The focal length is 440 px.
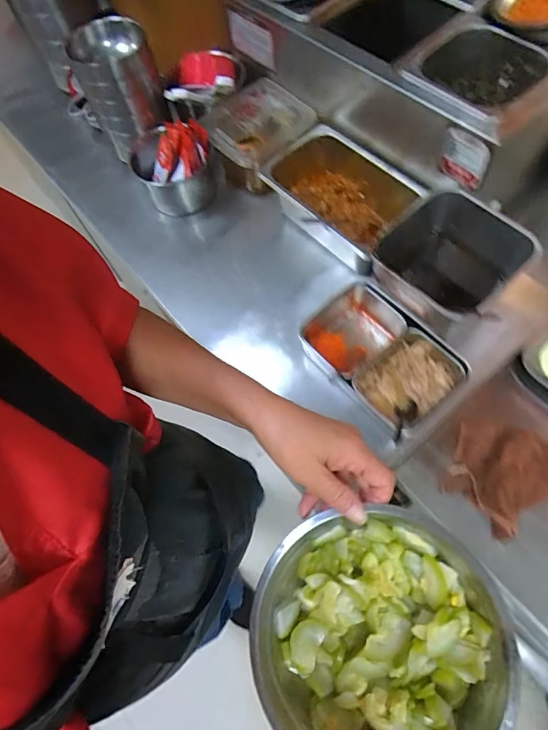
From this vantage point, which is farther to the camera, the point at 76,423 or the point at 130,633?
the point at 130,633

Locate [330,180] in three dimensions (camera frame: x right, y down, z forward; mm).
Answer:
(100, -325, 783)

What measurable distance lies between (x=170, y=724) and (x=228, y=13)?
1.630 m

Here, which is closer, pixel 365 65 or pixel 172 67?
pixel 365 65

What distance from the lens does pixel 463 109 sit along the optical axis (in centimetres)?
57.6

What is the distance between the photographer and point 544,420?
2.183 feet

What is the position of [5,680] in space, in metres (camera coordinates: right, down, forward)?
(-0.140, 0.165, 0.232)

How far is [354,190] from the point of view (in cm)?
77.1

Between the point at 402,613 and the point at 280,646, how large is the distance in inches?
3.99

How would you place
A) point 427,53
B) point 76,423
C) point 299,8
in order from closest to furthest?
point 76,423 < point 427,53 < point 299,8

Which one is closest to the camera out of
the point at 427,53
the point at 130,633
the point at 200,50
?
the point at 130,633

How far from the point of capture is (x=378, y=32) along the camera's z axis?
0.837 meters

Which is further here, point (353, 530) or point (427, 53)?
point (427, 53)

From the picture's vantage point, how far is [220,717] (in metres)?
1.180

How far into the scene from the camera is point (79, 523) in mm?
279

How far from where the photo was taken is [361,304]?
27.82 inches

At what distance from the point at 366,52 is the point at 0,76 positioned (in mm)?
1038

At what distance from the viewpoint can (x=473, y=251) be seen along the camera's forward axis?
0.680 metres

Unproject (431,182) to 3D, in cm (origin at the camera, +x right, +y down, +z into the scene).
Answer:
(23.7, -27.4, 66.7)

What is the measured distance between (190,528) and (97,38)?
0.826m

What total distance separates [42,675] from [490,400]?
2.174 ft

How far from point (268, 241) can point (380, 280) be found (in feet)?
0.871

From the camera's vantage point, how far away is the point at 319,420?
14.50 inches
